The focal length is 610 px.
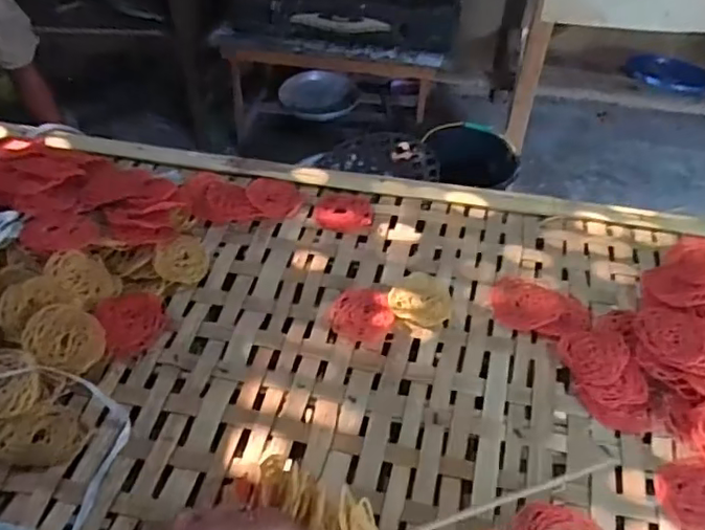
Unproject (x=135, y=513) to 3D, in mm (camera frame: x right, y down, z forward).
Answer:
(-175, 200, 488)

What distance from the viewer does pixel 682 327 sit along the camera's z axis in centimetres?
58.6

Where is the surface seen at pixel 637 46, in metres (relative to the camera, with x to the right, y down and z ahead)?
(1.061, -0.812, 2.252)

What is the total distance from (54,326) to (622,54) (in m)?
2.164

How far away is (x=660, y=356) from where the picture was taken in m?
0.563

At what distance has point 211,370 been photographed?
0.577 m

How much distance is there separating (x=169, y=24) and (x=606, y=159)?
70.60 inches

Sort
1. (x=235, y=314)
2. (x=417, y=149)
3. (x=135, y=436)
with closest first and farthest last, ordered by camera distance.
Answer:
(x=135, y=436) < (x=235, y=314) < (x=417, y=149)

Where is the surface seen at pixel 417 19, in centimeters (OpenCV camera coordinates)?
(22.6, -84.7, 208.9)

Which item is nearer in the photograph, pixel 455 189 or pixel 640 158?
pixel 455 189

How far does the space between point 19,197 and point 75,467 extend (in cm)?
30.1

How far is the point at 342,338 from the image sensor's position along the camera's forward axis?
60.0cm

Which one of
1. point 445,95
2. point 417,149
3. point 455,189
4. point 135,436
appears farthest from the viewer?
point 445,95

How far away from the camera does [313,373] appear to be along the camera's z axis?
57.6 cm

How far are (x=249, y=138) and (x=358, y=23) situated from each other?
0.605 meters

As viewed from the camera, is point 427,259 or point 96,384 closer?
point 96,384

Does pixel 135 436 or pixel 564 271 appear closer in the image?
pixel 135 436

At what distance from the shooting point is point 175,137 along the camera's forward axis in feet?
7.891

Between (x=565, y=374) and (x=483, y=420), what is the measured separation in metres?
0.097

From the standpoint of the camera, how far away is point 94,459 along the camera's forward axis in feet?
1.693

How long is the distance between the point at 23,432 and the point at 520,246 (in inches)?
20.76

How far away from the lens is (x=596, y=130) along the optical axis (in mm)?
2548

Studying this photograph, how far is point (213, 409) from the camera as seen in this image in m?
0.549
